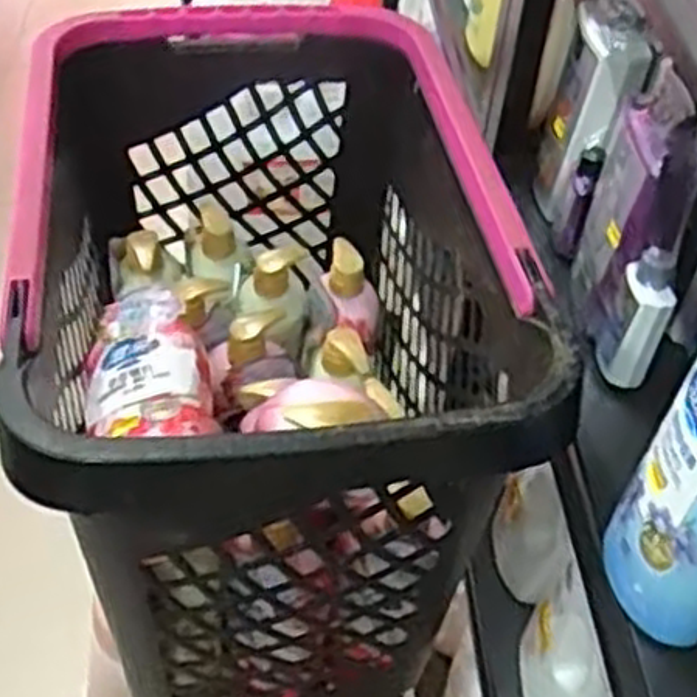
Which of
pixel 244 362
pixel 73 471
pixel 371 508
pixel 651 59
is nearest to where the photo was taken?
pixel 73 471

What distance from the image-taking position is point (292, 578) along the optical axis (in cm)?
74.8

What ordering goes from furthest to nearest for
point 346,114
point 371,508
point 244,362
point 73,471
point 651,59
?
point 346,114 > point 244,362 > point 651,59 > point 371,508 > point 73,471

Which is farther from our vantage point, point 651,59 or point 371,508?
point 651,59

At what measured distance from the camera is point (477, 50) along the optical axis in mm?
1124

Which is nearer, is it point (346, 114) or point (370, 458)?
point (370, 458)

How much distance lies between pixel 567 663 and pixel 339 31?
62.9 centimetres

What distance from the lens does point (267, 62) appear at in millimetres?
1021

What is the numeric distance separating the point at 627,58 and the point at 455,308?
0.811 feet

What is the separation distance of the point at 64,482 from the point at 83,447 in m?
0.03

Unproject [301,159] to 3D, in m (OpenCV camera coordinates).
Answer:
(-0.050, -0.204, 1.100)

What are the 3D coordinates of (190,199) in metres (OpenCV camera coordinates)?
(-0.170, -0.160, 1.098)

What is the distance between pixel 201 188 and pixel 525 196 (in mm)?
348

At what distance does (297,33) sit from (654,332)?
0.49 metres

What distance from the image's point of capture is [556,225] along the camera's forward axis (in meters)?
0.89

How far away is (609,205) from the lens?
78.4cm

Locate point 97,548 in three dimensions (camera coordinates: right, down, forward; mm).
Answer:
(-168, 133, 693)

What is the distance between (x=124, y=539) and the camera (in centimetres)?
67.9

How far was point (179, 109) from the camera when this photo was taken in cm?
103.0

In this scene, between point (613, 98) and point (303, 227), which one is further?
point (303, 227)

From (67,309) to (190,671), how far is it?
308 millimetres

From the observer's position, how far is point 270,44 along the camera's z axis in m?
1.01

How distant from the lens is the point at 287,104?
1.05 metres
